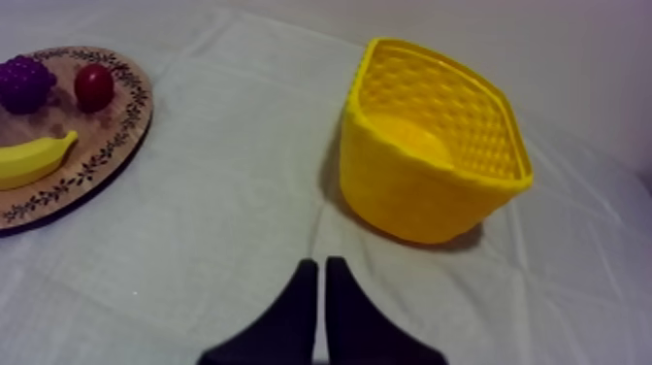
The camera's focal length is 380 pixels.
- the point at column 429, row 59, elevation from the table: 4 inches
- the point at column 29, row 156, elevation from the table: 1 inch
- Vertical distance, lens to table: 10 inches
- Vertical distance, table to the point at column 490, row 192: 4 inches
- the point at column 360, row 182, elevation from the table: 2 inches
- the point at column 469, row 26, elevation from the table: 4 inches
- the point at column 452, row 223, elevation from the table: 2 inches
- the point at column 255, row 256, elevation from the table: 0 inches
